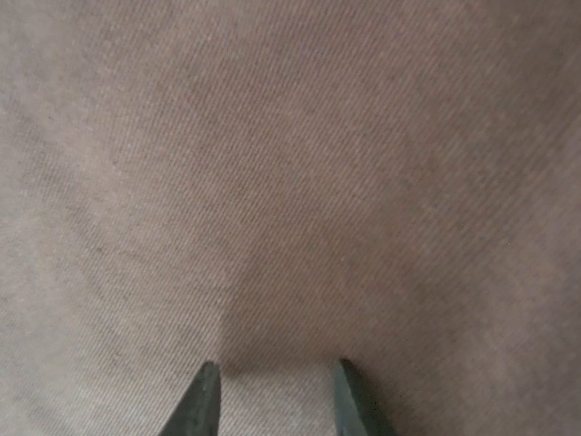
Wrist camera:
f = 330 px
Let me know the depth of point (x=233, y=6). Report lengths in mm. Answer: Close to 88 millimeters.
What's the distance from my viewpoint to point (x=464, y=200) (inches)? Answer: Around 3.4 inches.
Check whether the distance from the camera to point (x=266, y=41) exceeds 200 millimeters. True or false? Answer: false
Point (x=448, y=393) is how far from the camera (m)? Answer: Approximately 0.091 meters.
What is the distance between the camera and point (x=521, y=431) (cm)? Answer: It's roughly 8.8 centimeters from the lens.
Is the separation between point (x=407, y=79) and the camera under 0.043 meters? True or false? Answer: false
